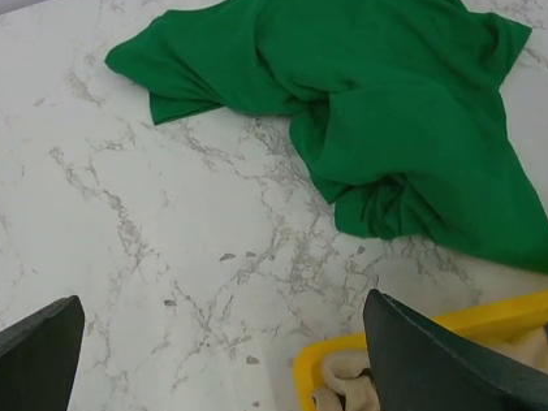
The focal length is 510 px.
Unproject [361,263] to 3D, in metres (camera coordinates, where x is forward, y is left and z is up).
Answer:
(0.422, -0.070, -0.048)

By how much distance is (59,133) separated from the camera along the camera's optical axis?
0.519 meters

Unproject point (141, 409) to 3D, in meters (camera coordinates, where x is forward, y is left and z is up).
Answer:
(0.382, 0.104, -0.160)

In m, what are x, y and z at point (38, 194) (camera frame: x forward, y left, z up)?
(0.486, 0.233, 0.011)

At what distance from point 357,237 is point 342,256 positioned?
0.83 inches

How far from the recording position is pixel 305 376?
1.057 ft

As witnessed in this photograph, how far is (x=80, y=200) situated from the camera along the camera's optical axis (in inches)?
18.83

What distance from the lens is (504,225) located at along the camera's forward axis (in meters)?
0.379

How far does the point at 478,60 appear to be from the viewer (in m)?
0.490

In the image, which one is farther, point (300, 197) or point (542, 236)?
point (300, 197)

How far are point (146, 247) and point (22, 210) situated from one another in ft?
0.460

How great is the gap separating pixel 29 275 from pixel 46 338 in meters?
0.377

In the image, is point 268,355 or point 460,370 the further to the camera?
point 268,355

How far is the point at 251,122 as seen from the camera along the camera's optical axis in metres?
0.500

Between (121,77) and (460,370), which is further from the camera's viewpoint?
(121,77)

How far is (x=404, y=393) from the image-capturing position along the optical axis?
11.6cm

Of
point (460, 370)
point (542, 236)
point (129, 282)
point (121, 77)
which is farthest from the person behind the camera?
point (121, 77)

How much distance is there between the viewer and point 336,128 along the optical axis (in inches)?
16.27

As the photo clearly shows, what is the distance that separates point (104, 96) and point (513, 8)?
1.367 feet

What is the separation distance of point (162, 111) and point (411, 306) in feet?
0.984

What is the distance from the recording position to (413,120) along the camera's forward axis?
412mm

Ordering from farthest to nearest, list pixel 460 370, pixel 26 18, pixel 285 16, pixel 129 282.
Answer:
pixel 26 18, pixel 285 16, pixel 129 282, pixel 460 370

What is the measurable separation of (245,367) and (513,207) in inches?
9.13
